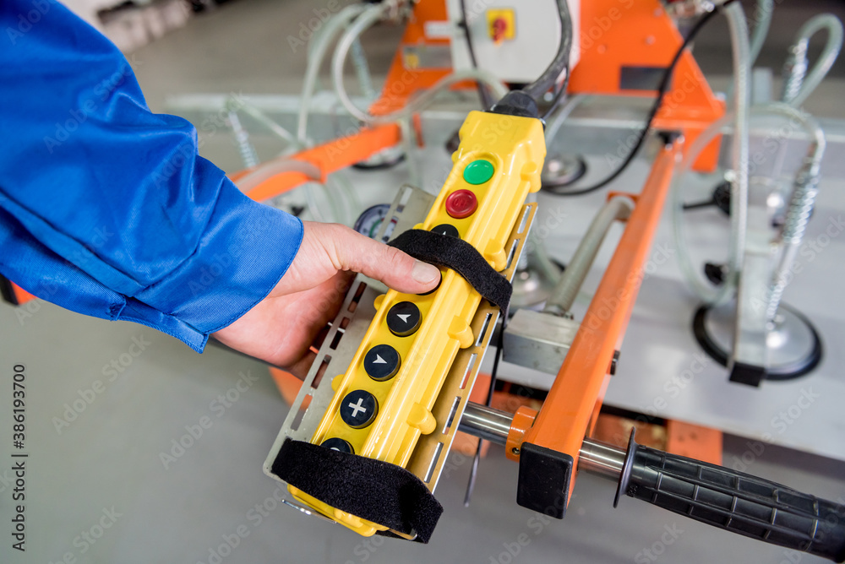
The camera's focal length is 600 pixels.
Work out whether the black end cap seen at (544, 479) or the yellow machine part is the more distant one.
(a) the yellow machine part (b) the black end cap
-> a
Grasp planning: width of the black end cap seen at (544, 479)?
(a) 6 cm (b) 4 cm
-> b
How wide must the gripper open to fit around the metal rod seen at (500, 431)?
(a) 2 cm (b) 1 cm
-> a
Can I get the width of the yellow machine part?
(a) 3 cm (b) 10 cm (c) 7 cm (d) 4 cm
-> c
